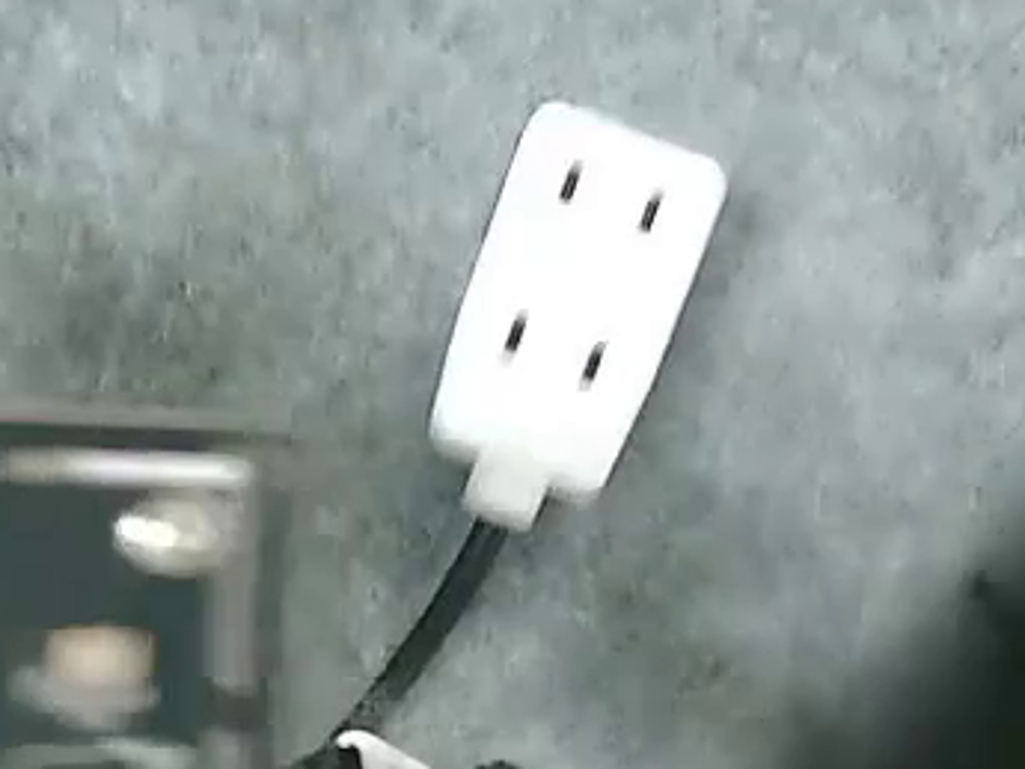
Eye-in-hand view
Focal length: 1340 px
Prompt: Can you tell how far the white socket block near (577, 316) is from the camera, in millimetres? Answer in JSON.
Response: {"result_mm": 190}

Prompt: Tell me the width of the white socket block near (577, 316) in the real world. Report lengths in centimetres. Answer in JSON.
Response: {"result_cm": 3.0}

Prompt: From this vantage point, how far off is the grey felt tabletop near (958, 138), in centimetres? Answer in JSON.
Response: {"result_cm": 21.1}

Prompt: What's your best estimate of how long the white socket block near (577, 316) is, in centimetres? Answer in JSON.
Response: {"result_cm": 5.9}

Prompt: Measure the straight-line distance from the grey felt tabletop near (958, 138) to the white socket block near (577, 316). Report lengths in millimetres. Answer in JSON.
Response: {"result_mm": 72}

